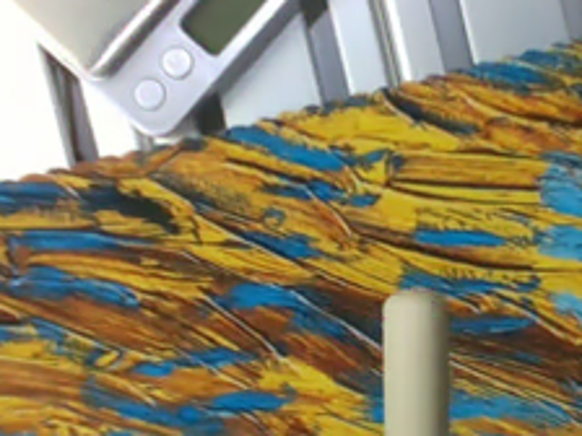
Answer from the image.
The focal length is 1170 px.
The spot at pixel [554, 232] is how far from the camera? The spot at pixel [554, 232] sits about 340 mm away.
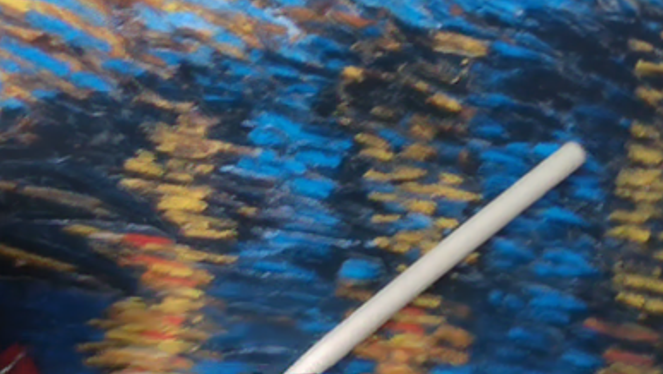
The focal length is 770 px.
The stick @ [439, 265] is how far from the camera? The stick @ [439, 265] sits about 433 mm away.
